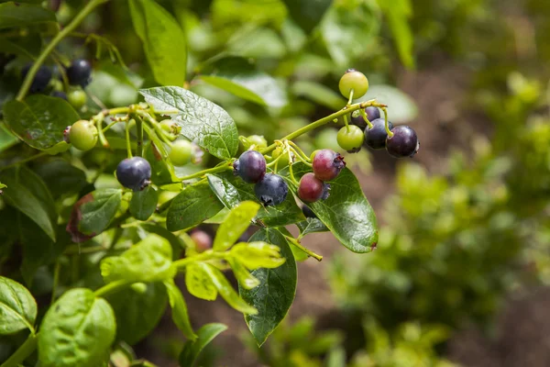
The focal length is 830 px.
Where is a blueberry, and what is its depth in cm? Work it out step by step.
Position in the image: (134, 173)
Edge pixels: (116, 169), (150, 177)
Apparent span = √((150 − 116)² + (177 − 169)²) = 35 px
Actual span ≈ 1.2 cm
Distance = focal length × actual span / apparent span = 830 × 1.2 / 35 = 28.5 cm
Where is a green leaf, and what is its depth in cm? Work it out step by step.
Position in the image: (270, 288)
Edge pixels: (260, 345), (280, 232)
Apparent span = √((280 − 260)² + (345 − 232)²) = 115 px
Actual span ≈ 4.3 cm
Distance = focal length × actual span / apparent span = 830 × 4.3 / 115 = 31.0 cm
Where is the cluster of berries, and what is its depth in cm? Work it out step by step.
Position in the image: (378, 124)
Edge pixels: (339, 83), (401, 157)
Apparent span = √((401 − 339)² + (157 − 83)²) = 97 px
Actual span ≈ 3.7 cm
Distance = focal length × actual span / apparent span = 830 × 3.7 / 97 = 31.7 cm
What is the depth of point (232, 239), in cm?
28.4
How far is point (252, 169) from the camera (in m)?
0.297
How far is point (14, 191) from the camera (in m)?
0.342
